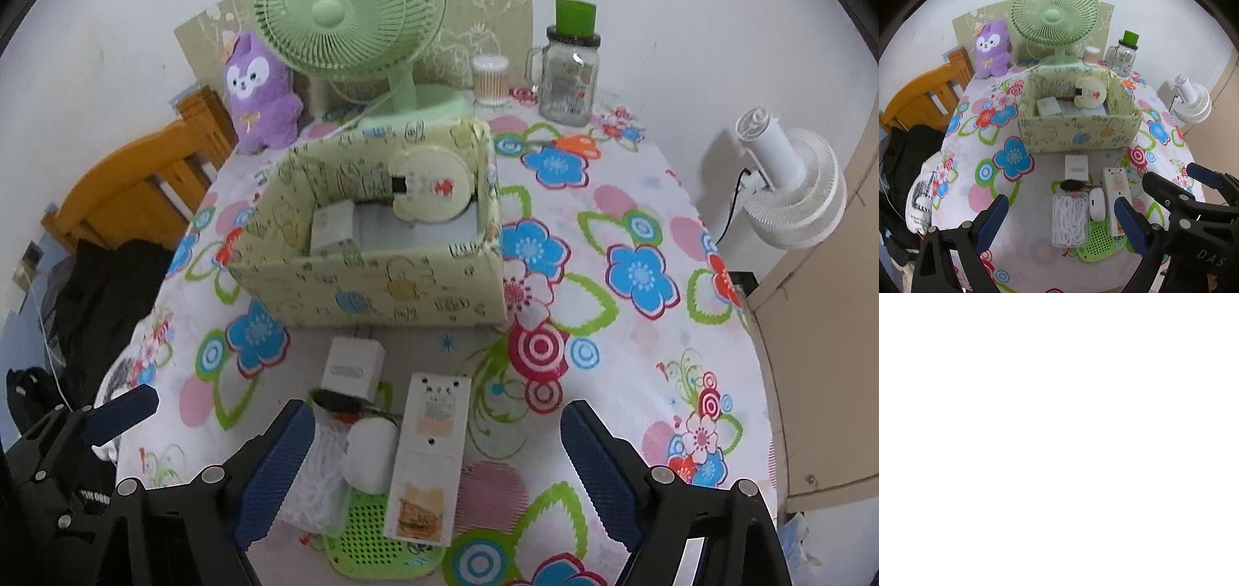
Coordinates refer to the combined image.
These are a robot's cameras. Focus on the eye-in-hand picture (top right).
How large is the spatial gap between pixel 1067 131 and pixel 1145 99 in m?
0.354

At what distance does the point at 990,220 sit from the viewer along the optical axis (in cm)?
7.8

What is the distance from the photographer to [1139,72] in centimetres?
53.5

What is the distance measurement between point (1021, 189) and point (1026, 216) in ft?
0.162

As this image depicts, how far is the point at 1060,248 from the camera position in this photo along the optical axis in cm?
18.9

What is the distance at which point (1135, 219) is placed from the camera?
2.97 inches

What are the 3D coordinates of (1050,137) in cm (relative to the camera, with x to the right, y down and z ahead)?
(-1.5, -3.1, 21.5)

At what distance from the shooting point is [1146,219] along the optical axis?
72mm

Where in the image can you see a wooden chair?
[924,94]

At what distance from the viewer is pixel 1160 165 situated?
0.262 metres

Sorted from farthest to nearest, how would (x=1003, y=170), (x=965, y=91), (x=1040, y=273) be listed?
1. (x=965, y=91)
2. (x=1003, y=170)
3. (x=1040, y=273)

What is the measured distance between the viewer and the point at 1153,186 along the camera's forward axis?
90 mm

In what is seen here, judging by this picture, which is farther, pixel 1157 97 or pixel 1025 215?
pixel 1157 97

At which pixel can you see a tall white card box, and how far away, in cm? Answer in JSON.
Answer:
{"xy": [1115, 183], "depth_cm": 22.0}

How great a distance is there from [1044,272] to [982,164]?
0.760 ft

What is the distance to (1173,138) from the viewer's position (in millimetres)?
302

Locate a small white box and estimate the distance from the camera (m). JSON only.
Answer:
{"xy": [1048, 107], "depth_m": 0.274}

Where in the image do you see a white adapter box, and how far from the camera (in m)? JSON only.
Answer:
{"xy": [1076, 168], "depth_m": 0.229}

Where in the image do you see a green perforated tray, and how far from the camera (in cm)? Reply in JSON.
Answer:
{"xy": [1100, 243], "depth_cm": 18.9}

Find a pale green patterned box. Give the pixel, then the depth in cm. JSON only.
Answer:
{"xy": [1077, 133], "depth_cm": 20.7}

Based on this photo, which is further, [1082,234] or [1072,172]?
[1072,172]

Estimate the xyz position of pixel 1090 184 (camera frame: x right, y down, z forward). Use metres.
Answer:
(0.053, 0.049, 0.240)

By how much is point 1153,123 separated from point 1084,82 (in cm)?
22.7
